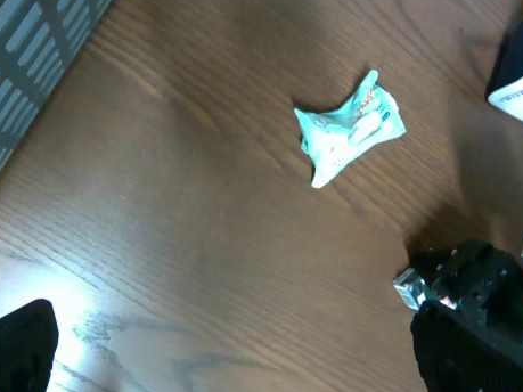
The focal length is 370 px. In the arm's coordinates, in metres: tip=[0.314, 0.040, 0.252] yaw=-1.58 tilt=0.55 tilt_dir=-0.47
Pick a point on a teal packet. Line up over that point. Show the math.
Teal packet: at (341, 132)
Spot straight below the gripper: (155, 234)
Offset right in the picture ~ 0.171 m
Offset up in the picture ~ 0.101 m
Picture right, in the arm's axes = (cos(yaw), sin(yaw)) = (cos(-1.58), sin(-1.58)) = (-0.009, -1.000)
Picture up, in the arm's axes = (-sin(yaw), cos(yaw)) = (1.000, -0.009)
Move = offset right * picture right + offset up * picture up = 0.171 * (-0.009, -1.000) + 0.101 * (1.000, -0.009) = (0.099, -0.172) m
Goal = tip + move = (0.314, 0.040) + (0.099, -0.172) = (0.413, -0.132) m
Distance to move = sqrt(0.099**2 + (-0.172)**2) = 0.198 m
Lined up before moving (within 0.02 m)? 0.198 >= 0.02, so no
